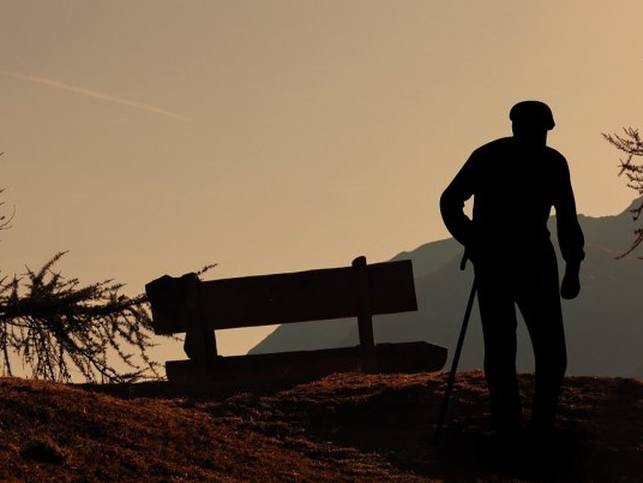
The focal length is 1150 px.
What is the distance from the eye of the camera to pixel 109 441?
1079 centimetres

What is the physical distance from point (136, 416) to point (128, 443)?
49.5 inches

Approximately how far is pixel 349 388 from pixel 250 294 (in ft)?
7.89

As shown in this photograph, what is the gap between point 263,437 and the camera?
12.3 metres

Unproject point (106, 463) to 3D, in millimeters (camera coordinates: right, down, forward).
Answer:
(-1857, 1911, 10029)

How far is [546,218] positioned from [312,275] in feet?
20.5

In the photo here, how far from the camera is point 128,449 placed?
1059cm

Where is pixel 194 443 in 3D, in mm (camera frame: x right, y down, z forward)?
(-1234, 1974, 11309)

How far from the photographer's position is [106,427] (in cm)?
1119

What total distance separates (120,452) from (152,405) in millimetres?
2791

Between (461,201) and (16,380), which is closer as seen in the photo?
(461,201)

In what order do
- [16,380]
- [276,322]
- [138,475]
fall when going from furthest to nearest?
[276,322] > [16,380] > [138,475]

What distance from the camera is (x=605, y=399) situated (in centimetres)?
1375

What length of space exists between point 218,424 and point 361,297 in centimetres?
370

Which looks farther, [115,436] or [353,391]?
[353,391]

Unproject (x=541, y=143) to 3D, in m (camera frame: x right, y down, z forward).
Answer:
(1.90, -0.85, 9.89)

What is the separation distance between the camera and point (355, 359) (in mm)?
15814

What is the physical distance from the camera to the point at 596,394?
1392 centimetres

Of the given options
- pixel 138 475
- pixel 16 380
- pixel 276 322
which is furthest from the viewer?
pixel 276 322

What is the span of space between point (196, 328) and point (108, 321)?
1.43 meters

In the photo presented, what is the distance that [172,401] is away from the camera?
44.7 feet

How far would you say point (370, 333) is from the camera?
15.6 m
